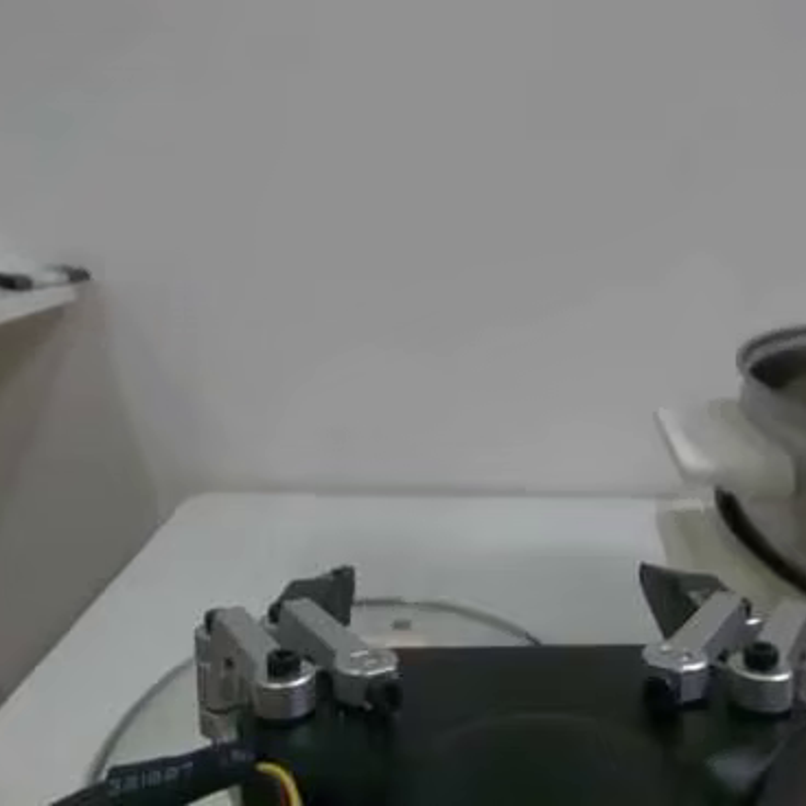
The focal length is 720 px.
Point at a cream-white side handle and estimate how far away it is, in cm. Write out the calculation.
Location: (726, 454)
Opposite edges: (666, 447), (780, 447)
Span in the image = 780 − 666 = 114 px
Real span ≈ 4.6 cm
Depth = focal length × real span ÷ span in the image = 720 × 4.6 ÷ 114 = 29.1 cm
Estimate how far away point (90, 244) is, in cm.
65.7
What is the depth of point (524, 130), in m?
0.613
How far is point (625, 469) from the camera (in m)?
0.708
